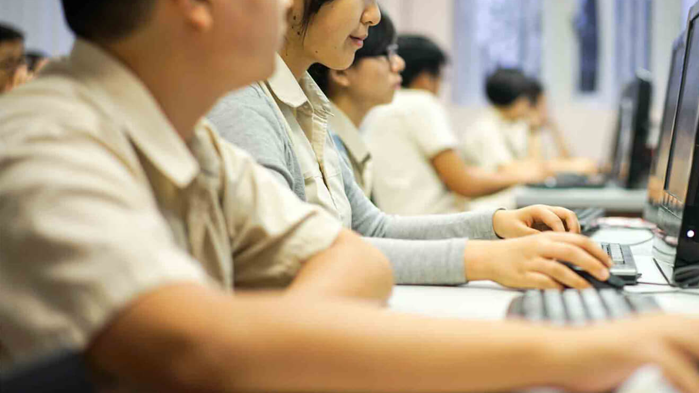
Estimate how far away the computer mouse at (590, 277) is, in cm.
117.8
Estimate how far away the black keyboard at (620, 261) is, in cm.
137.3
